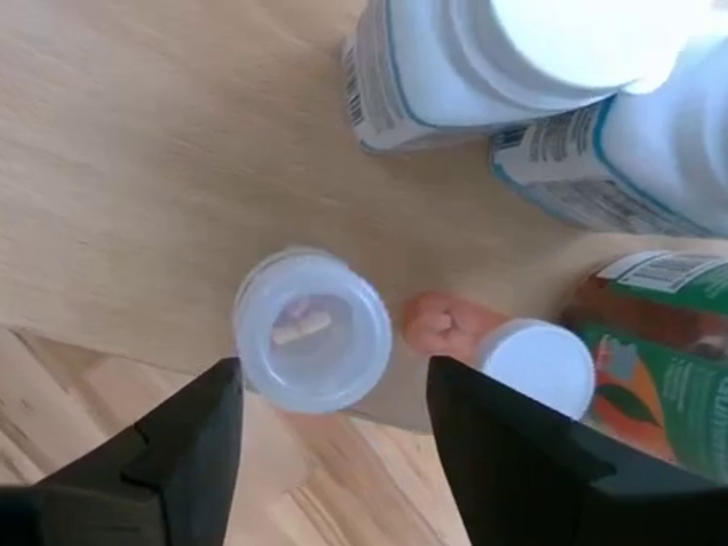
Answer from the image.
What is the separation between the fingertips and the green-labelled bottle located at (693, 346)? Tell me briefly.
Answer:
Around 8.7 cm, I'd say.
